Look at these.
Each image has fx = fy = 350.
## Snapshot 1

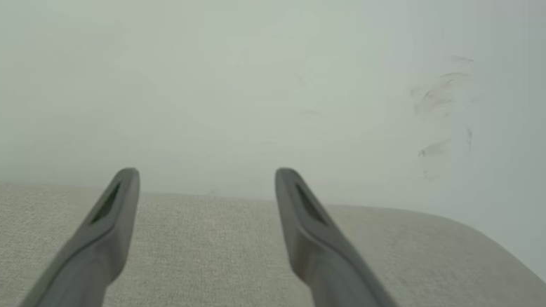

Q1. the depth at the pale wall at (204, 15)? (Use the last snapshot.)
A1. The pale wall at (204, 15) sits 49.0 cm from the camera.

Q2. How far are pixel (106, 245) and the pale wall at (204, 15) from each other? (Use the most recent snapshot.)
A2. Between pixel (106, 245) and the pale wall at (204, 15), the distance is 47.5 cm.

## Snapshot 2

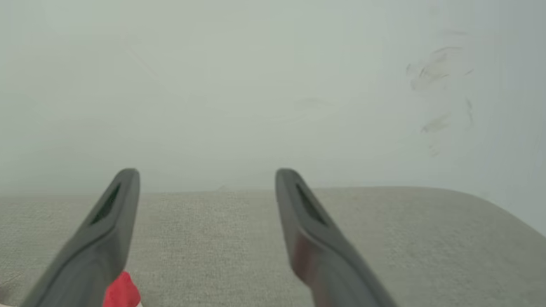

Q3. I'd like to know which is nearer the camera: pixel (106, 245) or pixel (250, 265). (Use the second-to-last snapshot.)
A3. Between pixel (106, 245) and pixel (250, 265), the one more in the foreground is pixel (106, 245).

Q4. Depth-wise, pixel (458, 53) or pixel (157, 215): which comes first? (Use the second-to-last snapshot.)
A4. Of the two, pixel (458, 53) and pixel (157, 215), the one nearest the camera is pixel (157, 215).

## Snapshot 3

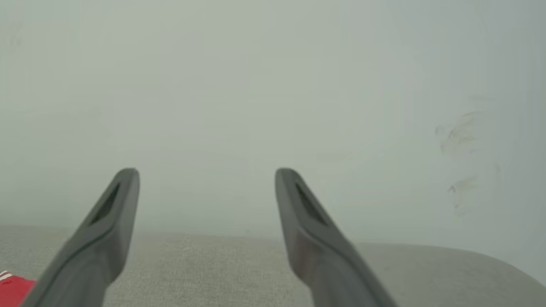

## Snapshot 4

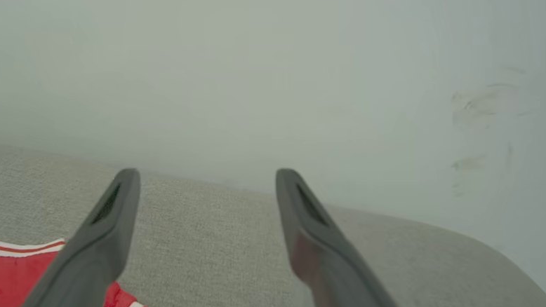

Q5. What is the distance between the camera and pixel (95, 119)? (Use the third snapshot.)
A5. The camera is separated from pixel (95, 119) by 55.0 cm.

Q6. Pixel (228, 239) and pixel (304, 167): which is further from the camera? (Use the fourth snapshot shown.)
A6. As for pixel (228, 239) and pixel (304, 167), the farther away is pixel (304, 167).

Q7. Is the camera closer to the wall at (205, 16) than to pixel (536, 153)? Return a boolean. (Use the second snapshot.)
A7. True

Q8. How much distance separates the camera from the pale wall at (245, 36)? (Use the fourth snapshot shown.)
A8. The pale wall at (245, 36) has a depth from the camera of 49.4 cm.

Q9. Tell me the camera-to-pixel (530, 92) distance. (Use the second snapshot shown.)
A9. The distance from the camera to pixel (530, 92) is 63.5 cm.

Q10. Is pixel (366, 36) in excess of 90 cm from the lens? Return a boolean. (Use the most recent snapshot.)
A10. False

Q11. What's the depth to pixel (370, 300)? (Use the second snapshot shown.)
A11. Seen from the camera, pixel (370, 300) lies at a depth of 7.1 cm.

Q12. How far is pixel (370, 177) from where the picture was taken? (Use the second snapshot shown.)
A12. Measured from the camera, pixel (370, 177) is 65.3 cm away.

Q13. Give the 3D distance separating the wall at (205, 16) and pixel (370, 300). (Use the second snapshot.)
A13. The wall at (205, 16) and pixel (370, 300) are 50.7 cm apart.

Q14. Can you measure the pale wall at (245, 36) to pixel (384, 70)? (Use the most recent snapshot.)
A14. The distance from the pale wall at (245, 36) to pixel (384, 70) is 20.4 cm.

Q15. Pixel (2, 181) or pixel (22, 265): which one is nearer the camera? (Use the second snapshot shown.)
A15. Of pixel (2, 181) and pixel (22, 265), the one in front from the camera's view is pixel (22, 265).

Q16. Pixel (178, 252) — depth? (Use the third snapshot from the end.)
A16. Seen from the camera, pixel (178, 252) lies at a depth of 30.2 cm.

